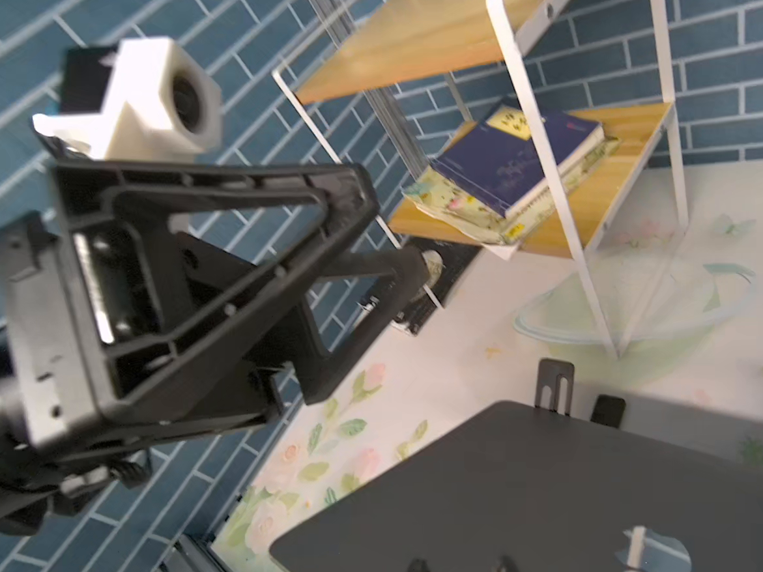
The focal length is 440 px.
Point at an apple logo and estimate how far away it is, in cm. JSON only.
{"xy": [655, 556], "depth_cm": 20.0}
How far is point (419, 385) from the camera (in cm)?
61.5
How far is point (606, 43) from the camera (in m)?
0.571
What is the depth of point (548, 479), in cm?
26.3
